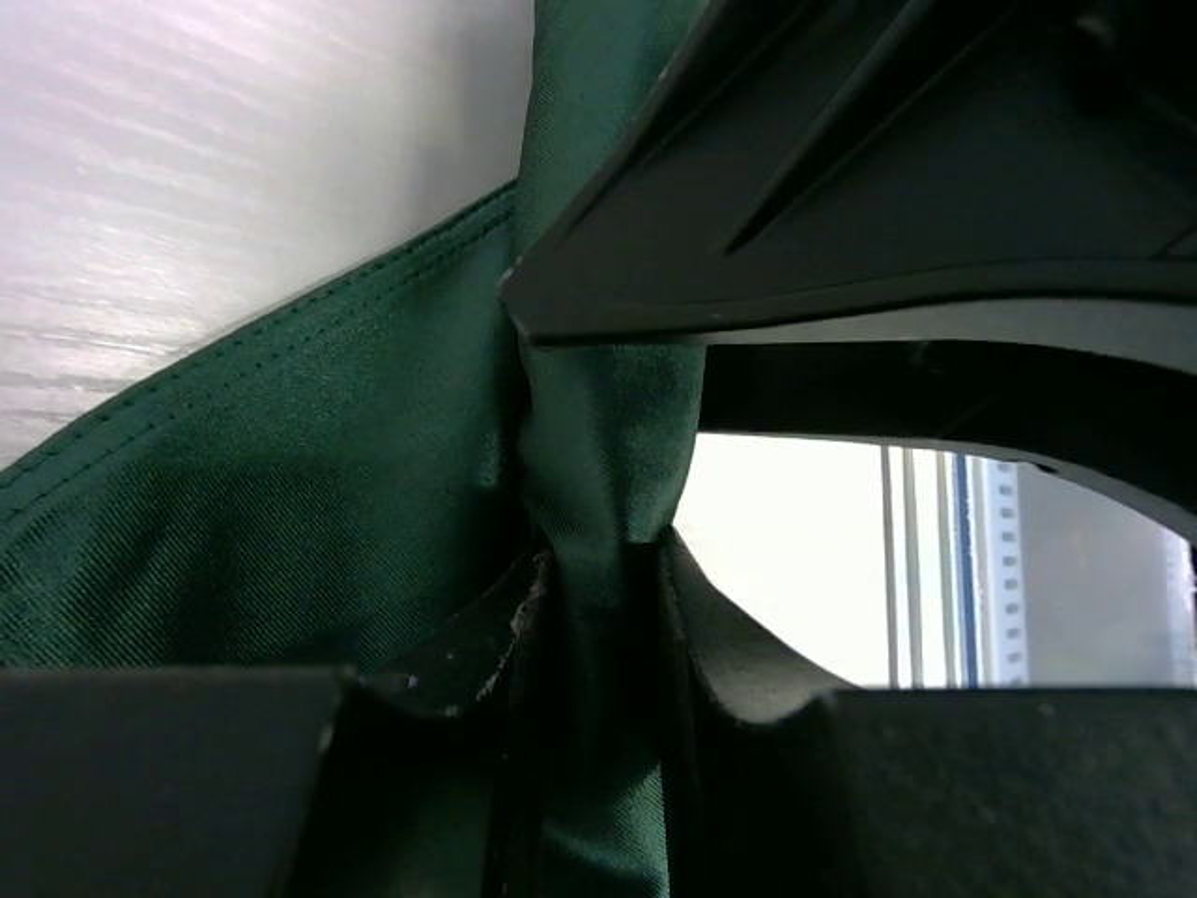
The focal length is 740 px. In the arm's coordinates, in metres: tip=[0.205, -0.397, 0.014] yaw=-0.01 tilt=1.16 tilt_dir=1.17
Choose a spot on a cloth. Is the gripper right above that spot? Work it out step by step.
Cloth: at (339, 507)
Where the gripper would land: (566, 544)
Error right in the image ~ -0.052 m
Error up in the image ~ 0.005 m
Image right, in the arm's axes = (cos(yaw), sin(yaw)) = (cos(-0.01), sin(-0.01)) = (1.000, -0.010)
Image up, in the arm's axes = (-sin(yaw), cos(yaw)) = (0.010, 1.000)
Move = error right * image right + error up * image up = -0.052 * (1.000, -0.010) + 0.005 * (0.010, 1.000) = (-0.052, 0.006) m
Goal = tip + move = (0.205, -0.397) + (-0.052, 0.006) = (0.153, -0.391) m
Length of the move = sqrt((-0.052)**2 + 0.006**2) = 0.052 m
Lined up (within 0.02 m)? 0.052 >= 0.02, so no
